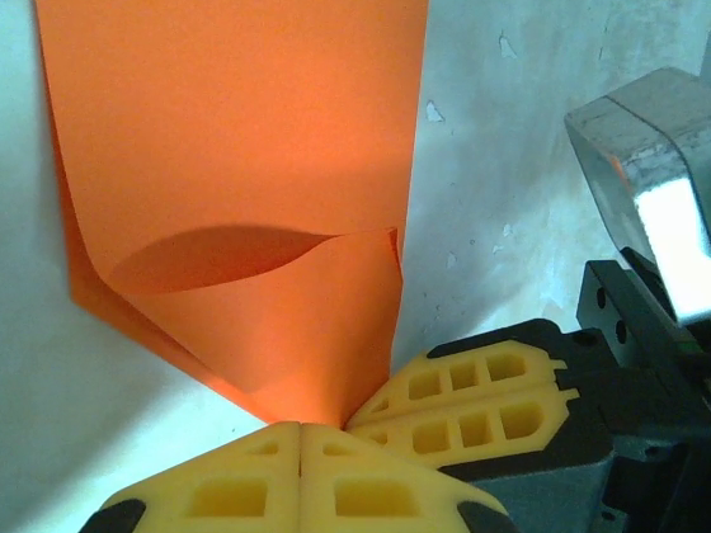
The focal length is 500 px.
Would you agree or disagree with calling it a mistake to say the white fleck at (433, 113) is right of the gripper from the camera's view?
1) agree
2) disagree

2) disagree

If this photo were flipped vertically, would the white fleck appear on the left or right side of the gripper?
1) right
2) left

1) right

